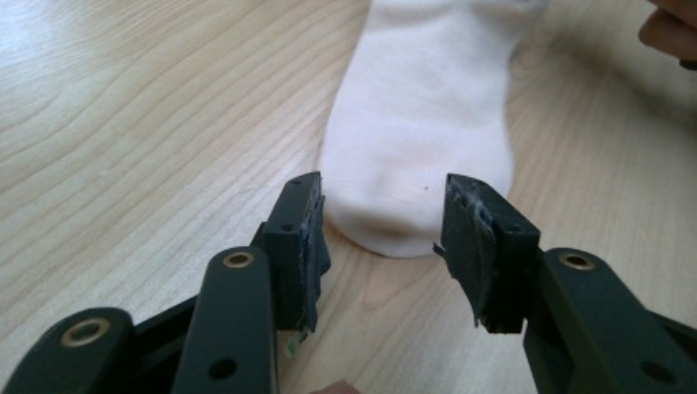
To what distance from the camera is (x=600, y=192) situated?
0.574ft

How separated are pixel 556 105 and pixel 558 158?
1.56 inches

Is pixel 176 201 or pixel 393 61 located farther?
pixel 393 61

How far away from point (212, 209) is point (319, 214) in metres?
0.04

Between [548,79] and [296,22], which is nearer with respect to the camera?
[296,22]

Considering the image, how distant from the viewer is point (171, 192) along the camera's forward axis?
0.12 meters

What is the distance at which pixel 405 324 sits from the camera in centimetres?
11.8

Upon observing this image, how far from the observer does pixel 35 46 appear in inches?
5.12

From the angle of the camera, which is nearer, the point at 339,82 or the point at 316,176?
the point at 316,176

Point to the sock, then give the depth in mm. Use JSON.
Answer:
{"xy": [420, 140], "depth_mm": 151}

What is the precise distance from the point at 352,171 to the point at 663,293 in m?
0.15

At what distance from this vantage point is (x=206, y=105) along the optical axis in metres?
0.14

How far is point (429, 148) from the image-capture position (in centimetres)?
14.9

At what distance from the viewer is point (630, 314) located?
0.06 meters

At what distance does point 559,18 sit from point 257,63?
0.728ft

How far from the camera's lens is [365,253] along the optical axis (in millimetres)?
126

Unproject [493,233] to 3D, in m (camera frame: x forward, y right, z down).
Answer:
(0.074, 0.030, 0.008)

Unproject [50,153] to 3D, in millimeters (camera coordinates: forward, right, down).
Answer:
(114, -96, -14)
